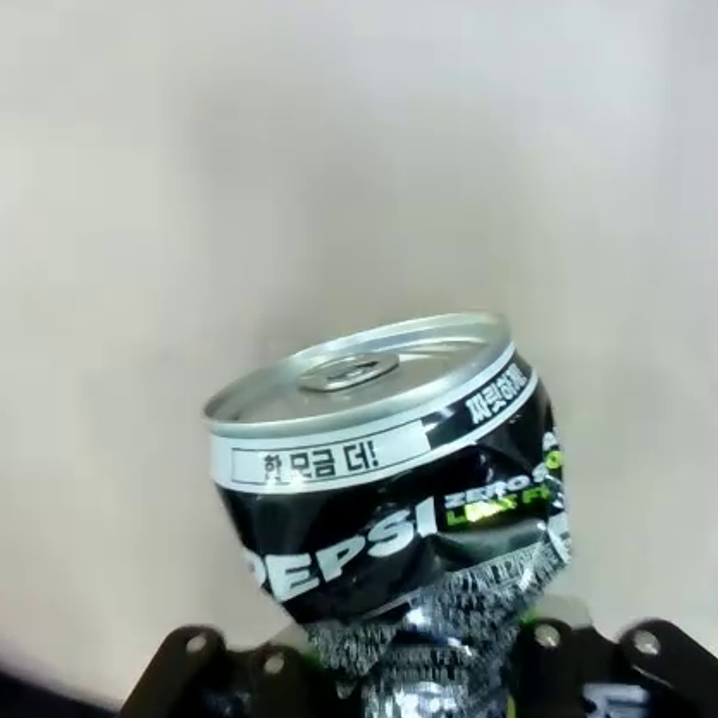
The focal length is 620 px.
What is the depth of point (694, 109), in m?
0.127
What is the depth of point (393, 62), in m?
0.131
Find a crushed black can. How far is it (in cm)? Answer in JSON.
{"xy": [384, 482], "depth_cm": 10.0}
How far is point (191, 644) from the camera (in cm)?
10.9
